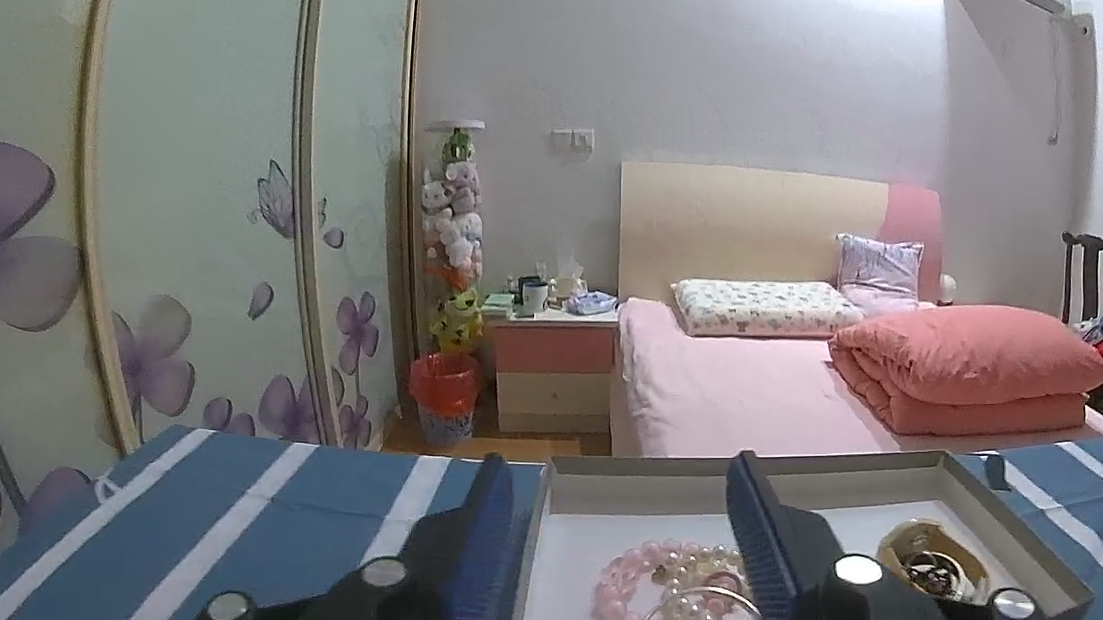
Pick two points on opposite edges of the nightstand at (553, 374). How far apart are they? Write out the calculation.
Actual span ≈ 46.9 cm
Edges: (553, 310), (553, 433)
Span in the image = 433 - 310 = 123 px
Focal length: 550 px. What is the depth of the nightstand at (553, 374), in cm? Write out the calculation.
Distance from the camera = focal length * actual span / span in the image = 550 * 46.9 / 123 = 209.7 cm
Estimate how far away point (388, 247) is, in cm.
197.4
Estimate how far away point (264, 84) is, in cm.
103.9
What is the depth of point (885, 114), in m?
2.151
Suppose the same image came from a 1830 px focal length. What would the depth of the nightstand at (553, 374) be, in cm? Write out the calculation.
Distance from the camera = focal length * actual span / span in the image = 1830 * 46.9 / 123 = 697.8 cm
